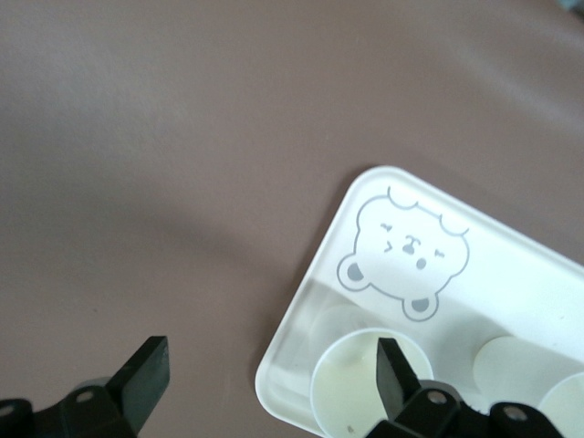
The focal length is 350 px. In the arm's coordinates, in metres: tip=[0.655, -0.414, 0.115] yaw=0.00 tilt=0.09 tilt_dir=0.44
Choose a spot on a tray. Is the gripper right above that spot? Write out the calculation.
Tray: pixel (449, 277)
Spot straight below the gripper: (269, 292)
Gap right in the picture ≈ 0.149 m
Gap up in the picture ≈ 0.007 m
Picture right, in the arm's axes = (cos(yaw), sin(yaw)) = (cos(0.00), sin(0.00)) = (1.000, 0.000)
Picture up, in the arm's axes = (-sin(yaw), cos(yaw)) = (0.000, 1.000)
Move = gap right × picture right + gap up × picture up = 0.149 × (1.000, 0.000) + 0.007 × (0.000, 1.000) = (0.149, 0.007) m
Goal = tip + move = (0.655, -0.414) + (0.149, 0.007) = (0.804, -0.407) m
Distance to move = √(0.149² + 0.007²) = 0.149 m
Lined up (within 0.02 m)? 0.149 ≥ 0.02, so no
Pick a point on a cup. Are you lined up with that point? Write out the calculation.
Cup: pixel (339, 370)
Spot straight below the gripper: (269, 292)
Gap right in the picture ≈ 0.054 m
Gap up in the picture ≈ -0.063 m
Picture right, in the arm's axes = (cos(yaw), sin(yaw)) = (cos(0.00), sin(0.00)) = (1.000, 0.000)
Picture up, in the arm's axes = (-sin(yaw), cos(yaw)) = (0.000, 1.000)
Move = gap right × picture right + gap up × picture up = 0.054 × (1.000, 0.000) + (-0.063) × (0.000, 1.000) = (0.054, -0.063) m
Goal = tip + move = (0.655, -0.414) + (0.054, -0.063) = (0.709, -0.477) m
Distance to move = √(0.054² + (-0.063)²) = 0.083 m
Lined up (within 0.02 m)? 0.083 ≥ 0.02, so no
